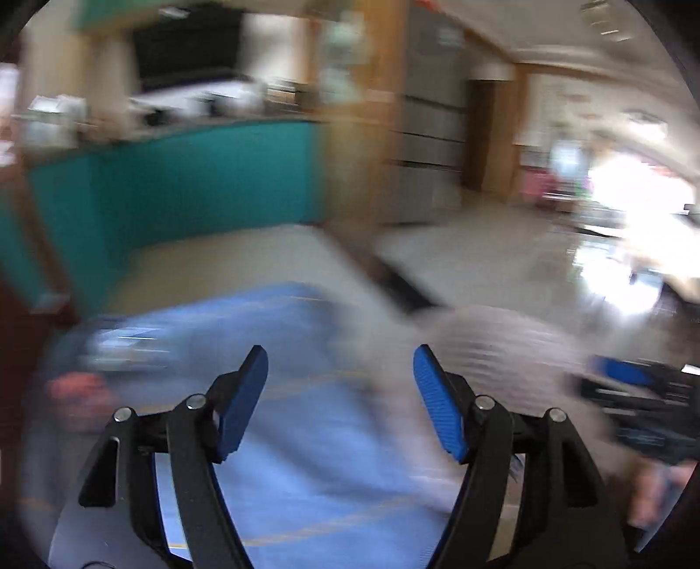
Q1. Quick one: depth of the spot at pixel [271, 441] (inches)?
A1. 8.2 in

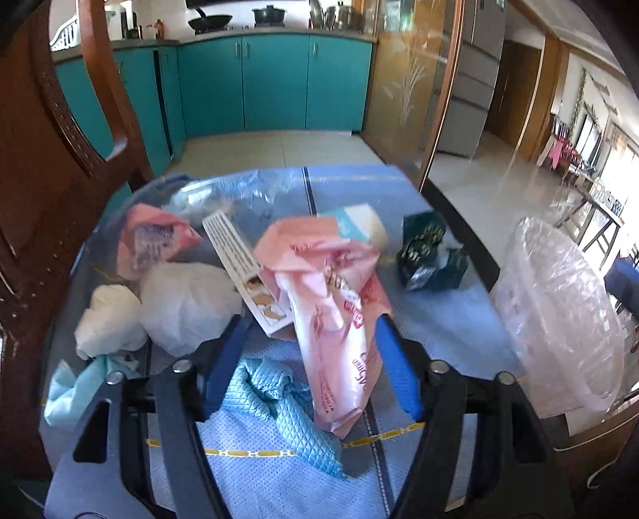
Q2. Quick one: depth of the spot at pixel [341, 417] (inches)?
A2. 4.3 in

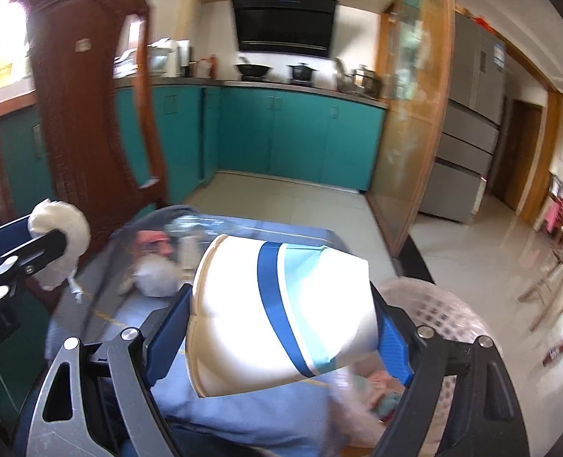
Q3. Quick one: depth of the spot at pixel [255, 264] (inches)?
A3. 4.4 in

